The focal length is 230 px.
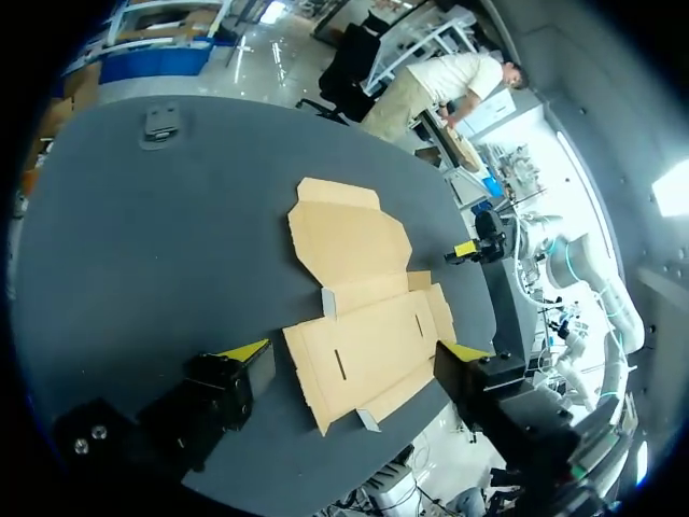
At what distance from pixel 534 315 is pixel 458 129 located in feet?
11.190

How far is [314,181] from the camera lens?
1.156 ft

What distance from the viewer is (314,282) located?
0.303 meters

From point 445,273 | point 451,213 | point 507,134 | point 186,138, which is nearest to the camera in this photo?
point 186,138

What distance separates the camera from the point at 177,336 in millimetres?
171

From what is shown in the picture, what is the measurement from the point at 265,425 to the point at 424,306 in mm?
362

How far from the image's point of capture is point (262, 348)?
0.297ft

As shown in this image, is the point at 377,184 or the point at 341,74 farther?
the point at 341,74

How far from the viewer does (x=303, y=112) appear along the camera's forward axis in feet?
1.368

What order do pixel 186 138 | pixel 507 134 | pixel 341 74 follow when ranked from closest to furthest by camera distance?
pixel 186 138 < pixel 341 74 < pixel 507 134

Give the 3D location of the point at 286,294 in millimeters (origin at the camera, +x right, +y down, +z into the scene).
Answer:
(-84, 35, 272)

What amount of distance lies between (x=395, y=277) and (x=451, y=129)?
1.574 m

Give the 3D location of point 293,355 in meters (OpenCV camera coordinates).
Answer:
(-0.065, 0.096, 0.223)

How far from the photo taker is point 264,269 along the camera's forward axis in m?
0.263

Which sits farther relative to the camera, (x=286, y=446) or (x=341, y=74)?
(x=341, y=74)

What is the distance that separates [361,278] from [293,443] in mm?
259

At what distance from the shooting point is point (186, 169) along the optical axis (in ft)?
0.737

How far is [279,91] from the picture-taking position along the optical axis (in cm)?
150.4

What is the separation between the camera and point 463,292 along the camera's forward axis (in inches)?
23.02

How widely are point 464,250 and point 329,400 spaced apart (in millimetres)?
351

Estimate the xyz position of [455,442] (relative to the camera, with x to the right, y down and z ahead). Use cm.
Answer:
(94.7, 164.2, 147.1)

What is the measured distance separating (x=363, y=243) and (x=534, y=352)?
4054 millimetres

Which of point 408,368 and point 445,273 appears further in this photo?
point 445,273
